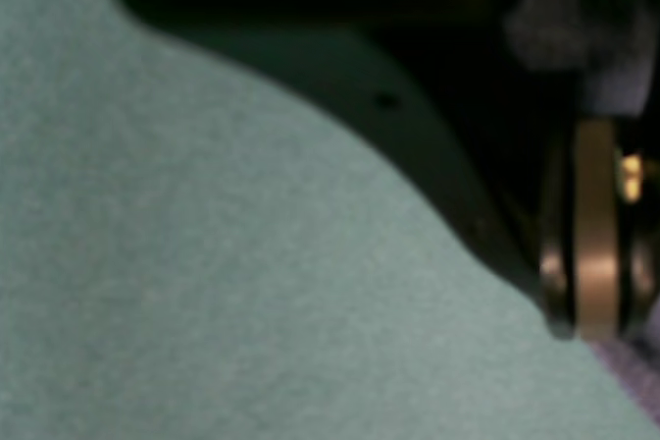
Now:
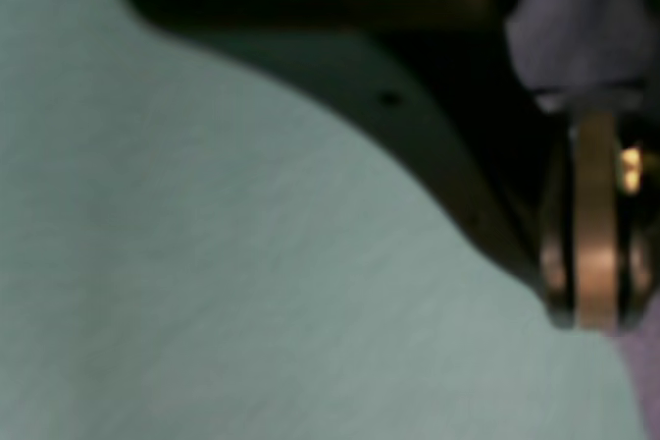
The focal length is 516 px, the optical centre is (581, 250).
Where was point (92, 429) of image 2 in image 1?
out of view
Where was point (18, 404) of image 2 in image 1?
out of view
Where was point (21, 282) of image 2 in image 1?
out of view
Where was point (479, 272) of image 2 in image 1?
[361, 174]
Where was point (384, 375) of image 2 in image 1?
[214, 354]
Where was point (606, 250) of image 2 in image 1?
moved
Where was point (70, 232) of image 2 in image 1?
out of view
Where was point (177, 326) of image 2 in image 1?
out of view
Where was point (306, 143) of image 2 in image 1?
out of view
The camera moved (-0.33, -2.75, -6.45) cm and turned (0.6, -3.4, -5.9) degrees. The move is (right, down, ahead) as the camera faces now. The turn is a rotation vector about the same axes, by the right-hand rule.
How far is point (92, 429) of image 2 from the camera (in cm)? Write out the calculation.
Match in image 1: out of view, so can't triangulate
Depth: about 15.3 cm
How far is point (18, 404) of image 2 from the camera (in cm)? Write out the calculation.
Match in image 1: out of view, so can't triangulate
Depth: about 14.6 cm
